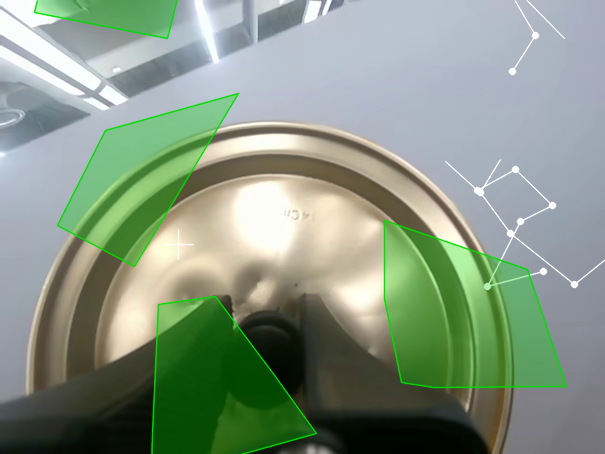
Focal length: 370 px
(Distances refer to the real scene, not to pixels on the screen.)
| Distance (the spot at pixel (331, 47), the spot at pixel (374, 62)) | 4.5 centimetres |
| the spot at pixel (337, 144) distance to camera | 15.1 centimetres |
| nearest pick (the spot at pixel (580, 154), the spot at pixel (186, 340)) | the spot at pixel (186, 340) |
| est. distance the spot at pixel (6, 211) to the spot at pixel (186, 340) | 36.5 centimetres |
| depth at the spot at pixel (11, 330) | 33.9 centimetres |
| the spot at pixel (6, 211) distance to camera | 34.6 centimetres |
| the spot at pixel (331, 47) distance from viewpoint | 35.7 centimetres |
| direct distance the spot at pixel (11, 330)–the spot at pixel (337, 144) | 36.8 centimetres |
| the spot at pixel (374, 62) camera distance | 35.6 centimetres |
